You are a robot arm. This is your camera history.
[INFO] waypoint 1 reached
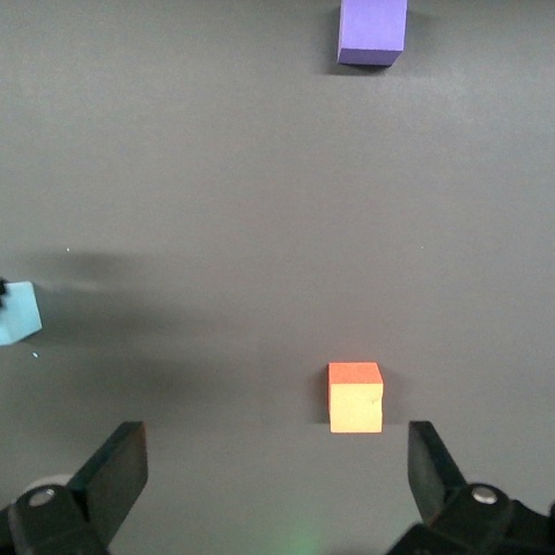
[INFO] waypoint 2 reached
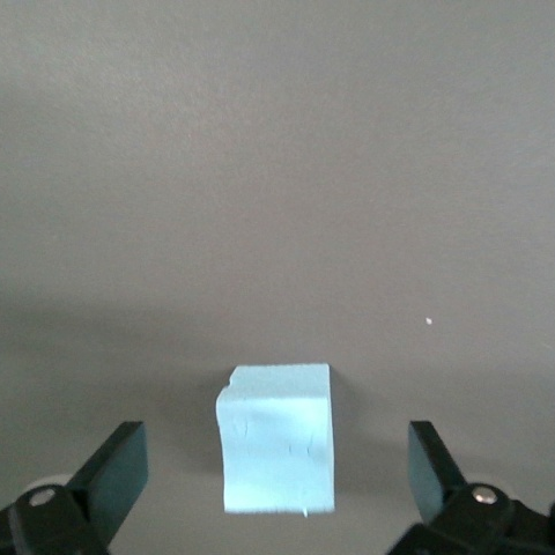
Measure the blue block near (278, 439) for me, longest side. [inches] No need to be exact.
3 in

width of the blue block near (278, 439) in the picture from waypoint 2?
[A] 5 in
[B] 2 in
[B]

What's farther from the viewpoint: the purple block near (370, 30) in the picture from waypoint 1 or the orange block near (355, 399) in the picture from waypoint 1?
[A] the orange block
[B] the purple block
[A]

